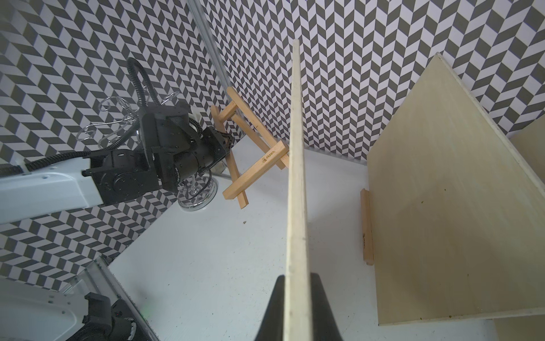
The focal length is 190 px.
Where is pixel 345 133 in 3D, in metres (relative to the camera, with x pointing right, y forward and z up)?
(0.226, 0.654, 0.132)

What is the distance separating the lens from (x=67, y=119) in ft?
1.741

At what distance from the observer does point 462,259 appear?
0.224m

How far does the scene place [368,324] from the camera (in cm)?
39.9

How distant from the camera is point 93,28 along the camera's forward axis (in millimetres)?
515

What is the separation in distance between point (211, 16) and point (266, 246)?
733mm

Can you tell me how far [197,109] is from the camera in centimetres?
82.6

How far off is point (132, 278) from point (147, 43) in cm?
68.5

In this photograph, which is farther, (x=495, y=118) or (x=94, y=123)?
(x=94, y=123)

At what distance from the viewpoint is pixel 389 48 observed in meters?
0.438

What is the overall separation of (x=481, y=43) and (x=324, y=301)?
21.11 inches

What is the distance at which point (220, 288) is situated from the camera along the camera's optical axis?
49.3 centimetres

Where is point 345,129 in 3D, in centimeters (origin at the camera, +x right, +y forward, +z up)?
(22.4, 64.2, 14.3)

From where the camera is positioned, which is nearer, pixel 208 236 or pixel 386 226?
pixel 386 226

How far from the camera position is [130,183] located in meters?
0.302

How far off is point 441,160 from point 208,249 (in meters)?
0.585

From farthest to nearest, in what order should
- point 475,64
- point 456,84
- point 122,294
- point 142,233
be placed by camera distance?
point 142,233 > point 122,294 > point 475,64 > point 456,84

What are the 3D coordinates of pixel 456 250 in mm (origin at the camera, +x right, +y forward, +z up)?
(220, 237, -88)

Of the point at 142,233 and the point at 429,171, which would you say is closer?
the point at 429,171

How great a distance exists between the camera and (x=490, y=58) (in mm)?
361

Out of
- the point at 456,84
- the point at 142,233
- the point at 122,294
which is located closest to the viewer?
the point at 456,84

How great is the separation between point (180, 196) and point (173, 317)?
36.7 centimetres

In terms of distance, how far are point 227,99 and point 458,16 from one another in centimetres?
81.9
